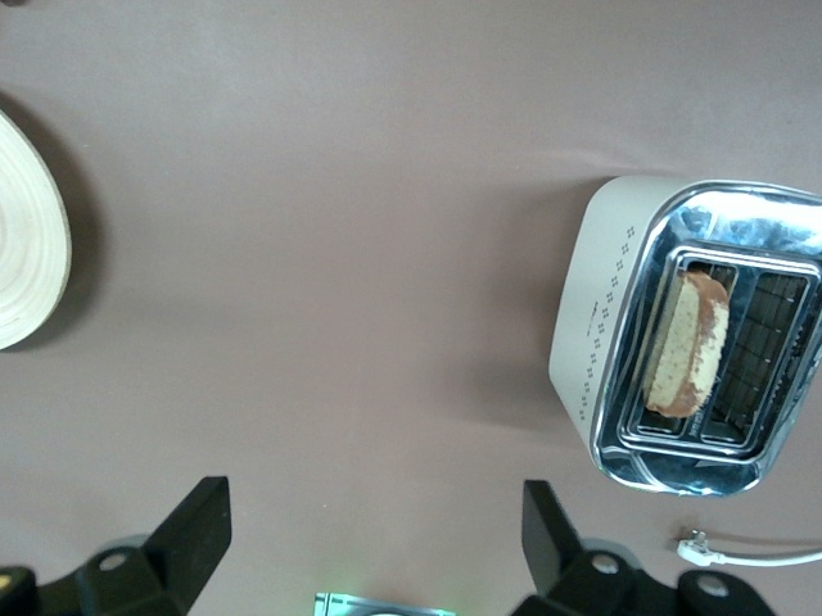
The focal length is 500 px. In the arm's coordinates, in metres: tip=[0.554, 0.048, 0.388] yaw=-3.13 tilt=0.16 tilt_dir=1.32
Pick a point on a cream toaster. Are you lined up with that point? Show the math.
Cream toaster: at (604, 320)
Spot straight below the gripper: (415, 270)
Offset right in the image ≈ 0.157 m
Offset up in the image ≈ -0.015 m
Image right, in the arm's axes = (cos(yaw), sin(yaw)) = (cos(-3.13), sin(-3.13)) = (-1.000, -0.012)
Image up, in the arm's axes = (-sin(yaw), cos(yaw)) = (0.012, -1.000)
Move = offset right × image right + offset up × image up = 0.157 × (-1.000, -0.012) + (-0.015) × (0.012, -1.000) = (-0.157, 0.013) m
New position = tip + move = (0.554, 0.048) + (-0.157, 0.013) = (0.397, 0.061) m
Length of the move = √((-0.157)² + 0.013²) = 0.158 m
Lined up (within 0.02 m)? 0.158 ≥ 0.02, so no
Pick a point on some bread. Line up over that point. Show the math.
Bread: at (686, 342)
Spot straight below the gripper: (415, 270)
Offset right in the image ≈ 0.200 m
Offset up in the image ≈ -0.016 m
Image right, in the arm's axes = (cos(yaw), sin(yaw)) = (cos(-3.13), sin(-3.13)) = (-1.000, -0.012)
Image up, in the arm's axes = (-sin(yaw), cos(yaw)) = (0.012, -1.000)
Move = offset right × image right + offset up × image up = 0.200 × (-1.000, -0.012) + (-0.016) × (0.012, -1.000) = (-0.200, 0.014) m
New position = tip + move = (0.554, 0.048) + (-0.200, 0.014) = (0.354, 0.062) m
Length of the move = √((-0.200)² + 0.014²) = 0.200 m
Lined up already (within 0.02 m)? 0.200 ≥ 0.02, so no
